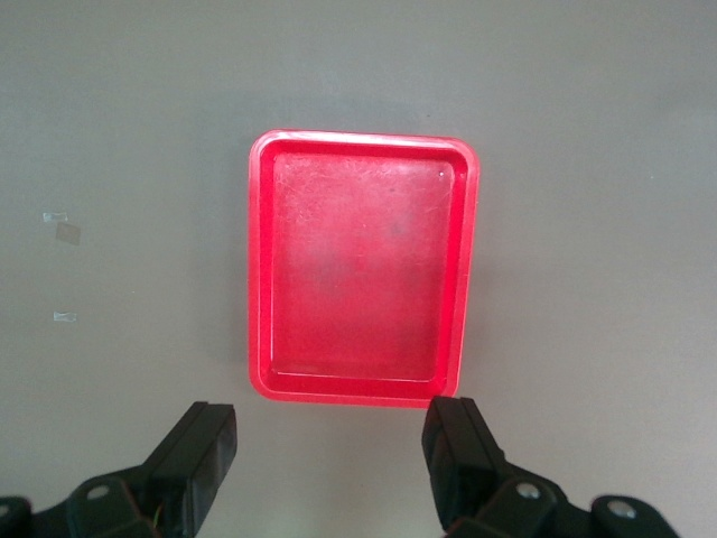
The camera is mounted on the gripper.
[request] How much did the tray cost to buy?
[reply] Can't tell from the photo.
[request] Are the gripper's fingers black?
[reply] Yes, they're black.
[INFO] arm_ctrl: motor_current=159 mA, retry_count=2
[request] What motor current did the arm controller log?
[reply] The logged motor current was 159 mA.
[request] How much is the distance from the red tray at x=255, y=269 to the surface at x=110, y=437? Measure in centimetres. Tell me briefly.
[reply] Around 33.3 centimetres, point to point.
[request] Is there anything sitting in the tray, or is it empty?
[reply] The tray is empty.
